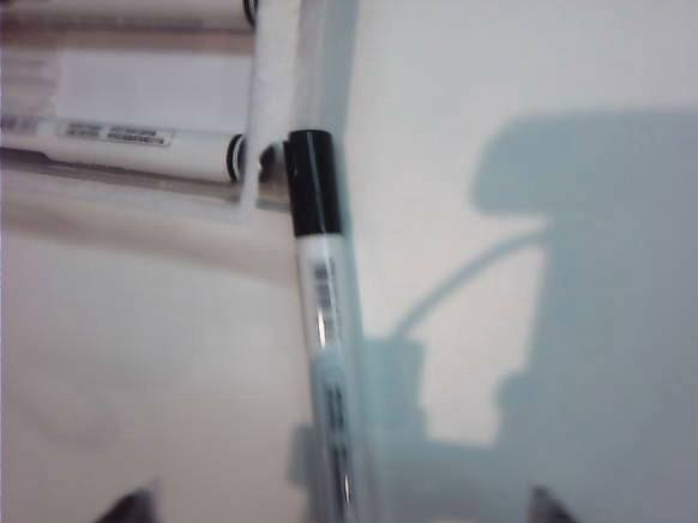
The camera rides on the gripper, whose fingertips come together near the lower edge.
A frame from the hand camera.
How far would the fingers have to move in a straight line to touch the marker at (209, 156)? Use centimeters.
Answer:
About 11.8 cm.
